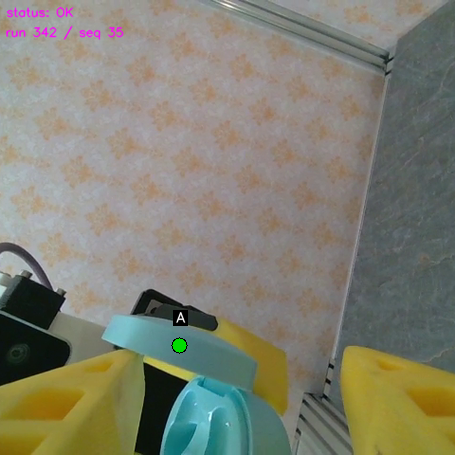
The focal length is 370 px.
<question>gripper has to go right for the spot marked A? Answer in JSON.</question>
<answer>{"value": false}</answer>
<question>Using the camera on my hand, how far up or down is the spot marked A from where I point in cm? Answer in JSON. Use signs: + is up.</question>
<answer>{"up_cm": 0.6}</answer>
